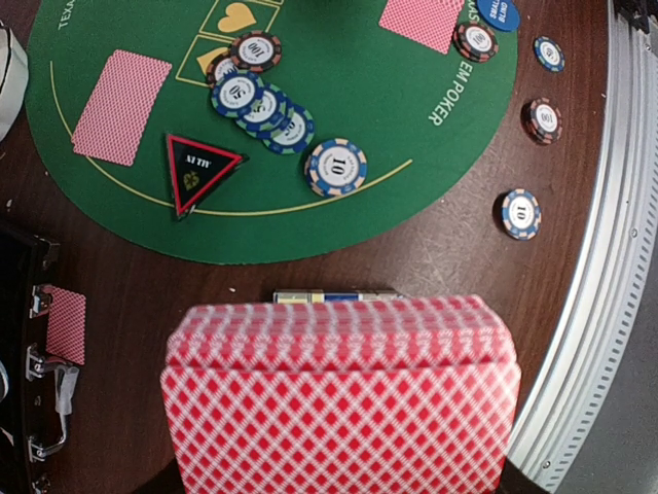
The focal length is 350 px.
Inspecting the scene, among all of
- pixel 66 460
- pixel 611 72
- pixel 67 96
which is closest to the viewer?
pixel 67 96

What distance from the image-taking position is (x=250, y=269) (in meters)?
0.248

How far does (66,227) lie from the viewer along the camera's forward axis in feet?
0.741

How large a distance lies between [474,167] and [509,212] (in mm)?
47

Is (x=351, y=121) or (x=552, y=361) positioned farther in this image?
(x=552, y=361)

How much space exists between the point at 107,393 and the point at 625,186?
0.554m

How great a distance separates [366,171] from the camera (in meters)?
0.237

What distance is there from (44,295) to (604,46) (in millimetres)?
616

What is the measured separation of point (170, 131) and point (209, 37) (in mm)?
85

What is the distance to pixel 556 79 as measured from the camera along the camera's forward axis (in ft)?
0.879

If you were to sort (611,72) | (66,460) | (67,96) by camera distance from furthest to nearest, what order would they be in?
(611,72)
(66,460)
(67,96)

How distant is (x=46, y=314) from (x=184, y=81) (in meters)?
0.220

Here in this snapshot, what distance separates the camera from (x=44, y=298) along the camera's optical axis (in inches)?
7.84

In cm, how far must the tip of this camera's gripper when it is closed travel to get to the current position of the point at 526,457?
32.6

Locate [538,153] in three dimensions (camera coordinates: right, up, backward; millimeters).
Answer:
(182, 94, -269)

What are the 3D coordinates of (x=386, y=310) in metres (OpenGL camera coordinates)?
(0.009, -0.010, -0.065)

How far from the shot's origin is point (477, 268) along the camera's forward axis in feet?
0.882

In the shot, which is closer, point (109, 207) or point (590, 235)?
point (109, 207)

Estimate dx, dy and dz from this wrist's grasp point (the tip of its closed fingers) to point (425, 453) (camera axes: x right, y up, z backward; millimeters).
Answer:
(15, 18, 39)

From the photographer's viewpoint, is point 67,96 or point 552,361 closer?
point 67,96

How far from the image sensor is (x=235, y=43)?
0.738ft

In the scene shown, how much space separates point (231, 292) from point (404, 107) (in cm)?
19.4

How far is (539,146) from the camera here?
269 millimetres

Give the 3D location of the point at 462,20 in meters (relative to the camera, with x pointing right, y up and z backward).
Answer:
(0.113, 0.216, -0.250)

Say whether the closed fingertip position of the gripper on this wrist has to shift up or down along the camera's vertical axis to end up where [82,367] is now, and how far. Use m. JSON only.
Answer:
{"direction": "down", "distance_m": 0.043}

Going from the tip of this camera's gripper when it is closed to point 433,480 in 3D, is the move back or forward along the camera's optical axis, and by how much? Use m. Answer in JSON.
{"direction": "back", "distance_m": 0.038}

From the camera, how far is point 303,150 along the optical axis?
0.243 m
